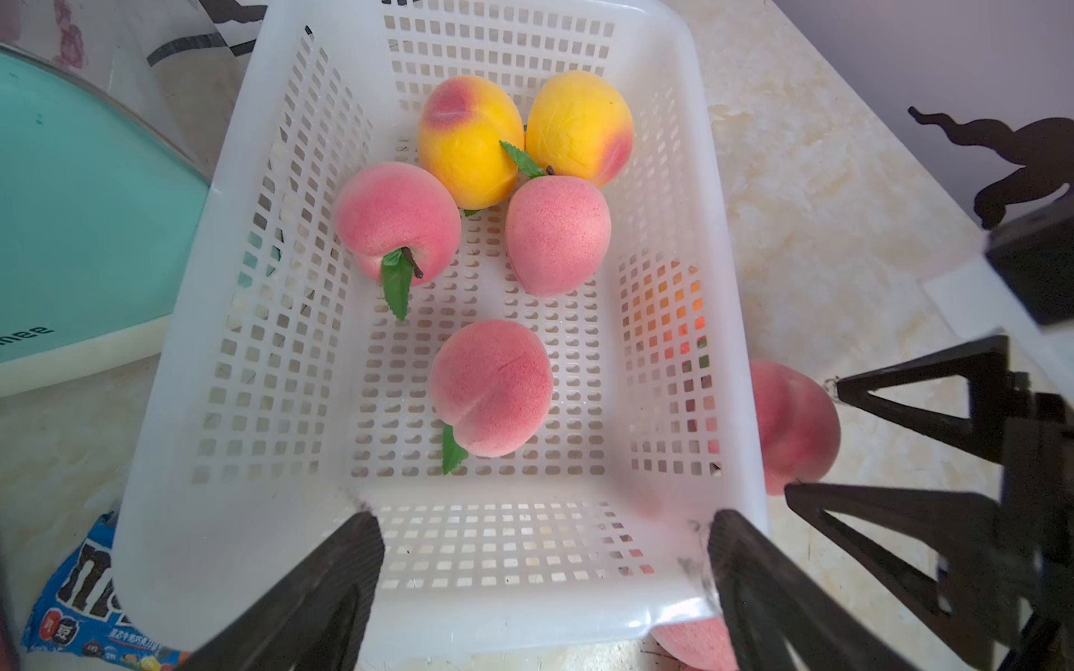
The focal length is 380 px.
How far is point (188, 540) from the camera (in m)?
0.141
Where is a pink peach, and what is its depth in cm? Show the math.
Pixel: (490, 376)
Edge pixels: (456, 333), (531, 435)
Size in pixels = √((531 - 456)² + (435 - 333)²) = 127 px
Physical size ≈ 6.6 cm
Distance = focal length × physical size / size in pixels = 380 × 6.6 / 127 = 19.7 cm
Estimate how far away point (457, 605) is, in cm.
14.2
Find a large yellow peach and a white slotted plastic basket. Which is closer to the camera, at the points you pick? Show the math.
Large yellow peach: pixel (471, 117), depth ≈ 24.1 cm
White slotted plastic basket: pixel (546, 548), depth ≈ 18.2 cm
Depths: 18.2 < 24.1
Closer: white slotted plastic basket
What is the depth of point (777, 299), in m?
0.327
